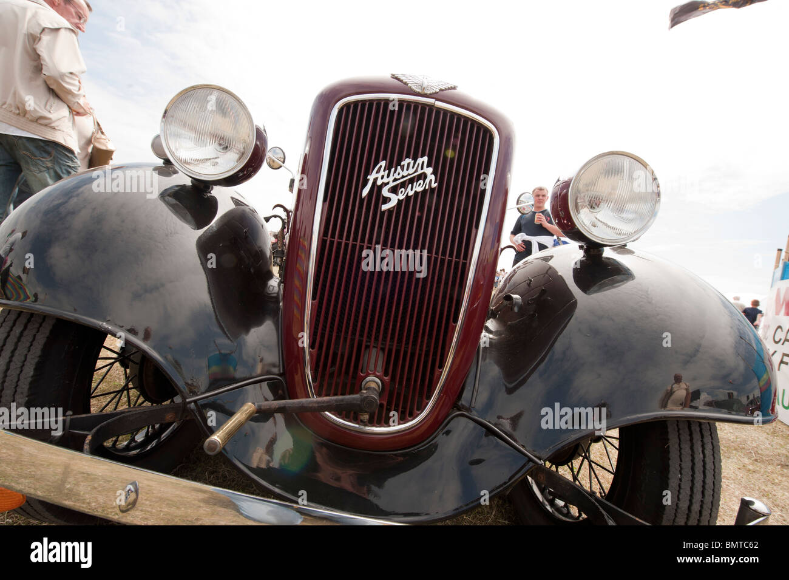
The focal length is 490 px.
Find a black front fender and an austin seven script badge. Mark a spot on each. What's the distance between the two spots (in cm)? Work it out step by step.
Black front fender: pixel (615, 350), depth: about 81.2 cm
Austin seven script badge: pixel (399, 176), depth: about 85.7 cm
Gap across the image: about 46.4 cm
Depth gap = 85.7 - 81.2 = 4.5 cm
Straight-line distance = sqrt(gap across the image^2 + depth gap^2) = sqrt(46.4^2 + 4.5^2) = 46.6 cm
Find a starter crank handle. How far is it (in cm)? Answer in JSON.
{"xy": [296, 406], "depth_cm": 69.8}
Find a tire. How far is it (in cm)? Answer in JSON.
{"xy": [638, 477], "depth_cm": 82.9}
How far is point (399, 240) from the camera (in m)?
0.86
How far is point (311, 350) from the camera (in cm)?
87.0
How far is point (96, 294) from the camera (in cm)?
77.2
